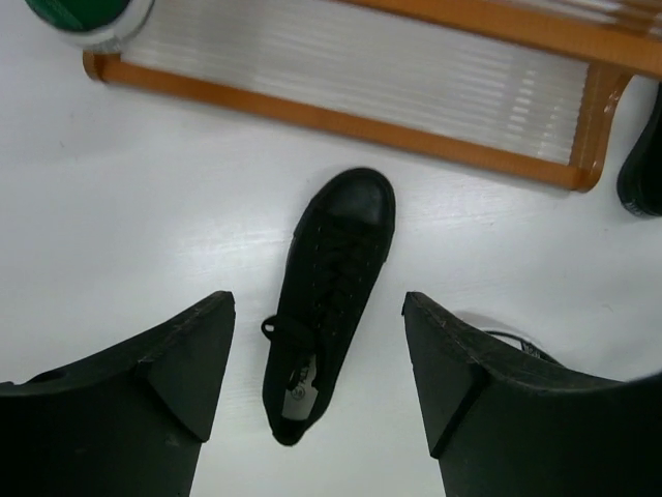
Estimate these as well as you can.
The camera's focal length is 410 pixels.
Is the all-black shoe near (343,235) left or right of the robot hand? I'm going with right.
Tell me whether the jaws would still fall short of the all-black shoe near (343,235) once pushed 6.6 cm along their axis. yes
